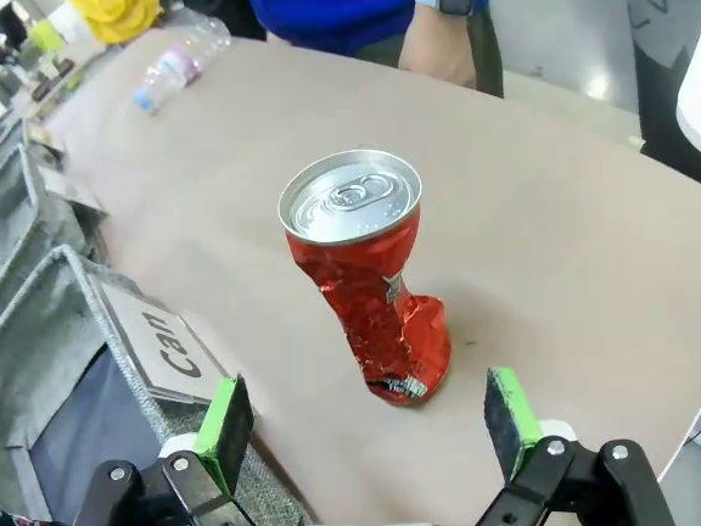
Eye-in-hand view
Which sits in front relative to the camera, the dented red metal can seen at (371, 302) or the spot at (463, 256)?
The dented red metal can seen at (371, 302).
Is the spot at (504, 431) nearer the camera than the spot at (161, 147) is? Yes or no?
Yes.
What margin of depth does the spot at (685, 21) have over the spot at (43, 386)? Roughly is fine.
Approximately 284mm.
